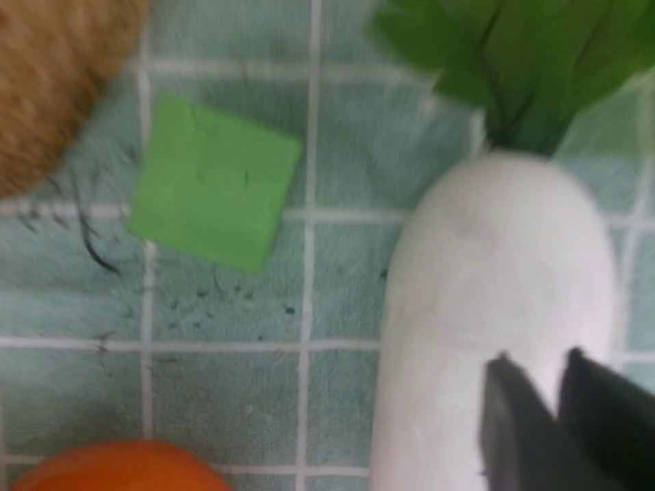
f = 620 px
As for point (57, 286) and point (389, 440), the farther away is point (57, 286).
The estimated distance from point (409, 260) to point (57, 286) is 106 mm.
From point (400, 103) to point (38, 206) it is 112 mm.
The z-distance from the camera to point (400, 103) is 182 mm.
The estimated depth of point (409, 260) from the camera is 163 mm.
